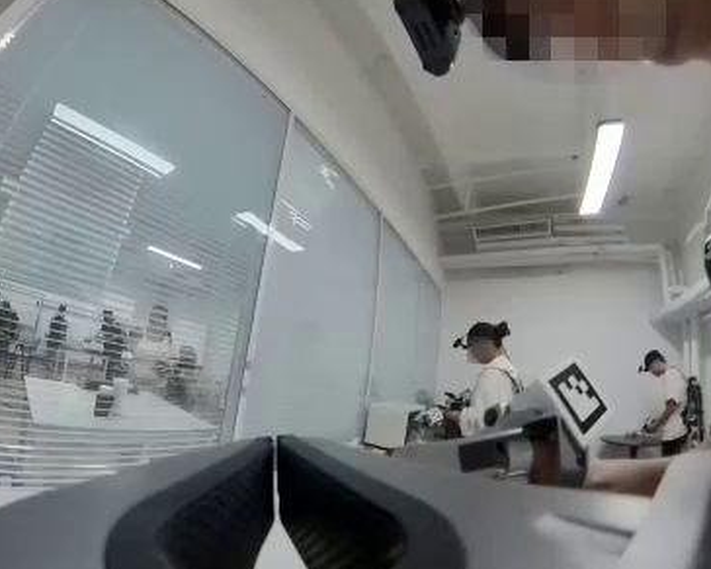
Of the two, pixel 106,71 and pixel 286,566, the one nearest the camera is pixel 286,566.
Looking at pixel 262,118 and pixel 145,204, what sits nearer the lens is pixel 145,204.
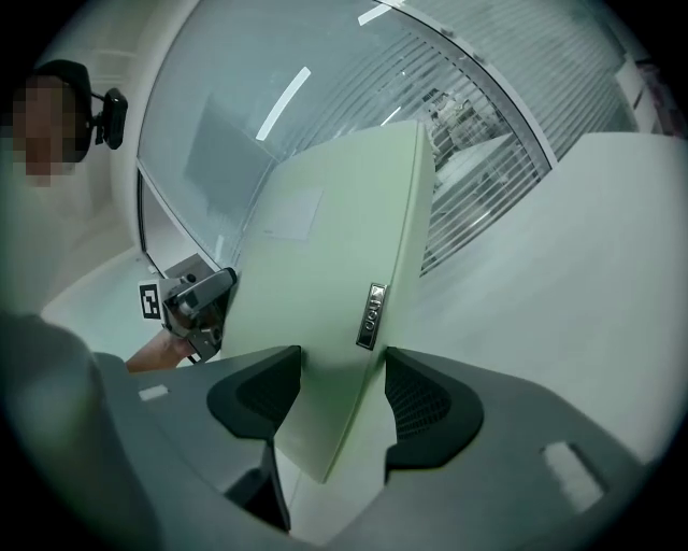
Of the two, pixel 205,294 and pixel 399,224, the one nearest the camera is pixel 399,224.
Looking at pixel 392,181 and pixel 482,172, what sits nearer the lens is pixel 392,181.
